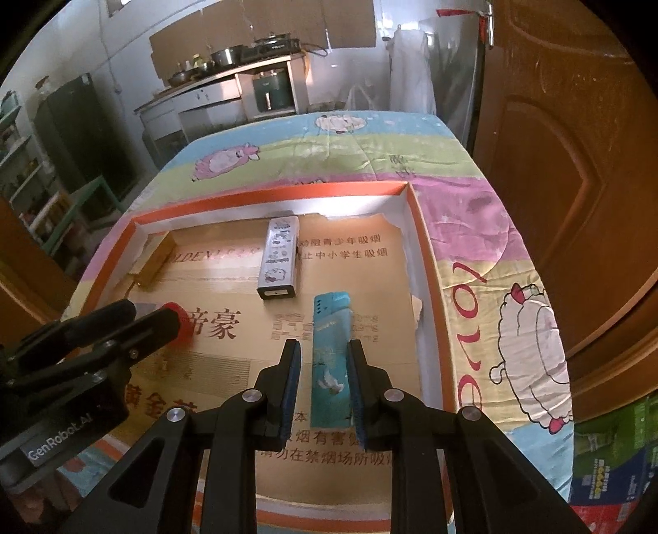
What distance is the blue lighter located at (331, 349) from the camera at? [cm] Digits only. 13.6
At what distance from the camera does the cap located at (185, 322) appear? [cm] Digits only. 15.9
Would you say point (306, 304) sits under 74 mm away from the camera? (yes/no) No
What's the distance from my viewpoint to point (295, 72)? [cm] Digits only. 110.3
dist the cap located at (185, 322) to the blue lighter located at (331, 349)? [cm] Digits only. 10.5
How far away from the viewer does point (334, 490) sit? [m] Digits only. 0.101
